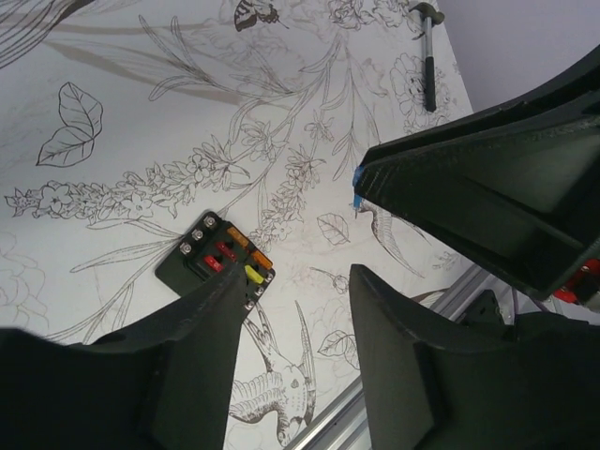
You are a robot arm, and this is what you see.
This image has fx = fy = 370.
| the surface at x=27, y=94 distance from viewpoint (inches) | 10 |
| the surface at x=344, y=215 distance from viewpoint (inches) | 16 |
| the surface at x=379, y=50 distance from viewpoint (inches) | 19 |
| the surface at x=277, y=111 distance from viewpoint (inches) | 15 |
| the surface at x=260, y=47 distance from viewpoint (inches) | 14 |
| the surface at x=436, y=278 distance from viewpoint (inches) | 19 |
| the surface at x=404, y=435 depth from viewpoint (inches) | 3 |
